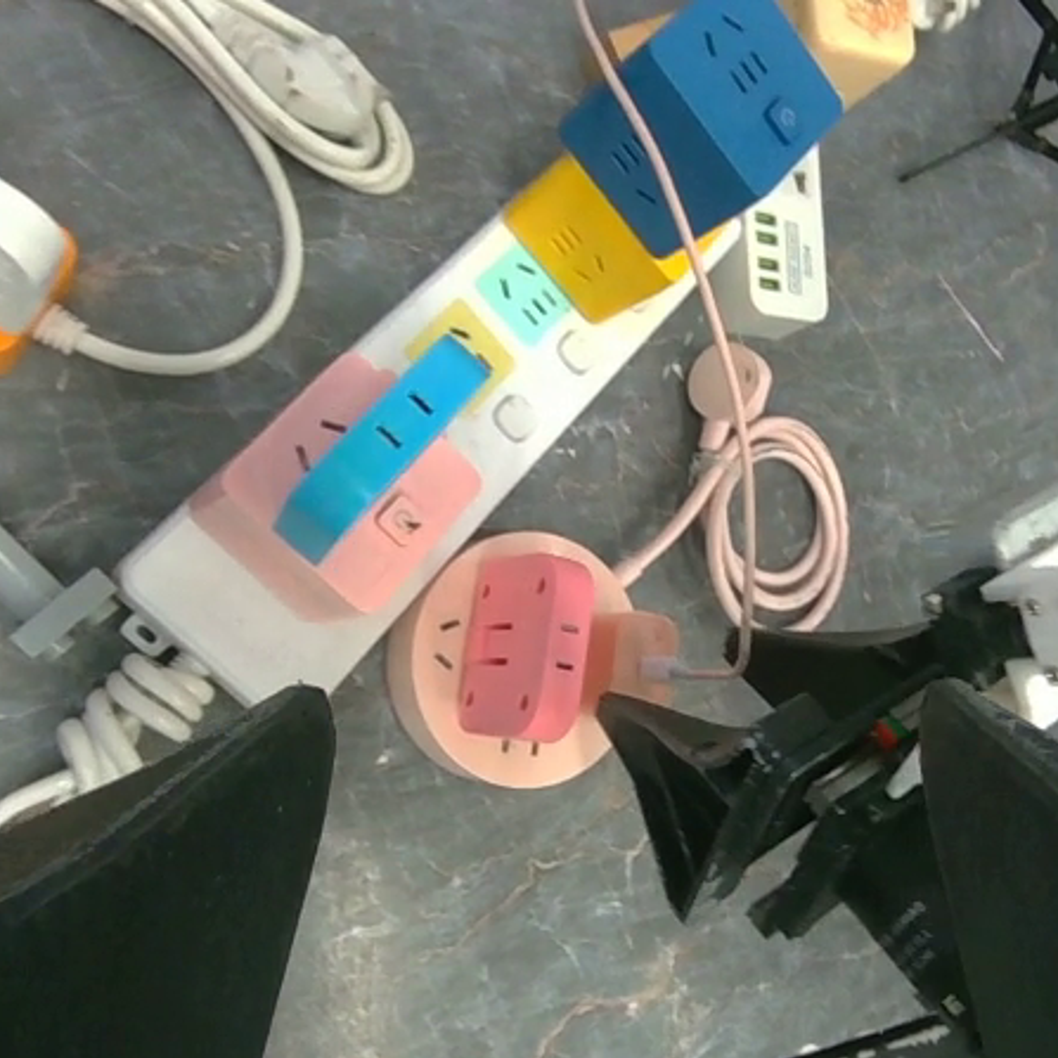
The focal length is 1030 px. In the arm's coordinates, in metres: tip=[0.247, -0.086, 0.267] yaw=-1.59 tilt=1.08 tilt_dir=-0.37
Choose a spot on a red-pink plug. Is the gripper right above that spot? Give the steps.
Red-pink plug: pixel (538, 590)
Spot straight below the gripper: (242, 684)
Error right in the image ≈ 0.080 m
Error up in the image ≈ 0.032 m
Image right, in the arm's axes = (cos(yaw), sin(yaw)) = (cos(-1.59), sin(-1.59)) = (-0.019, -1.000)
Image up, in the arm's axes = (-sin(yaw), cos(yaw)) = (1.000, -0.019)
Move = error right · image right + error up · image up = 0.080 · (-0.019, -1.000) + 0.032 · (1.000, -0.019) = (0.030, -0.081) m
Target = tip + move = (0.247, -0.086) + (0.030, -0.081) = (0.277, -0.167) m
Distance to move = √(0.030² + (-0.081)²) = 0.086 m
Lined up (within 0.02 m)? 0.086 ≥ 0.02, so no
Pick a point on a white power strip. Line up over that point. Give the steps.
White power strip: pixel (266, 649)
Spot straight below the gripper: (242, 684)
Error right in the image ≈ 0.001 m
Error up in the image ≈ 0.012 m
Image right, in the arm's axes = (cos(yaw), sin(yaw)) = (cos(-1.59), sin(-1.59)) = (-0.019, -1.000)
Image up, in the arm's axes = (-sin(yaw), cos(yaw)) = (1.000, -0.019)
Move = error right · image right + error up · image up = 0.001 · (-0.019, -1.000) + 0.012 · (1.000, -0.019) = (0.012, -0.001) m
Target = tip + move = (0.247, -0.086) + (0.012, -0.001) = (0.259, -0.087) m
Distance to move = √(0.012² + (-0.001)²) = 0.012 m
Lined up already (within 0.02 m)? 0.012 < 0.02, so yes
